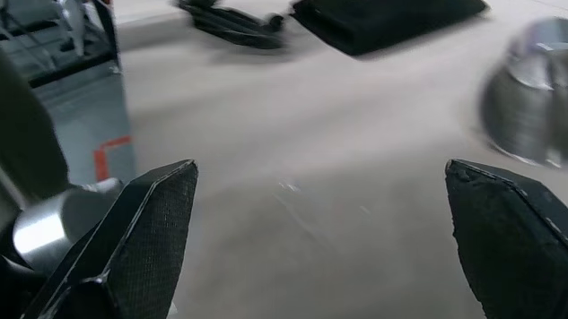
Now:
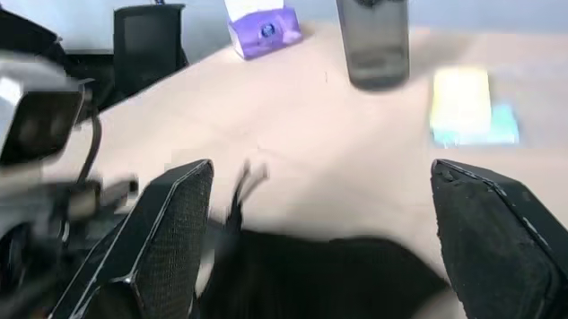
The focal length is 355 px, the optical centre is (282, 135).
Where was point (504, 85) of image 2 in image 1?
out of view
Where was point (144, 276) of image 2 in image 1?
on the gripper
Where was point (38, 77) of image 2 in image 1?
out of view
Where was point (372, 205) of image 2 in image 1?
out of view
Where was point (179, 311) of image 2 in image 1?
on the gripper
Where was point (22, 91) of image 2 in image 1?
out of view
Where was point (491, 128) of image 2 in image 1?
out of view
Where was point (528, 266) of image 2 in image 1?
on the gripper
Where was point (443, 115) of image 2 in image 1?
out of view
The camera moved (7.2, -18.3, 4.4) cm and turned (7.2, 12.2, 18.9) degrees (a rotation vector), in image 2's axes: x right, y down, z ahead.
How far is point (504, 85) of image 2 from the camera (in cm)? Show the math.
In image 1: out of view, so can't triangulate
Depth by eye ≈ 39.0 cm
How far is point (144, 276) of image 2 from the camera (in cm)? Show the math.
In image 1: it moves with the camera, so can't triangulate
Depth by eye ≈ 5.9 cm
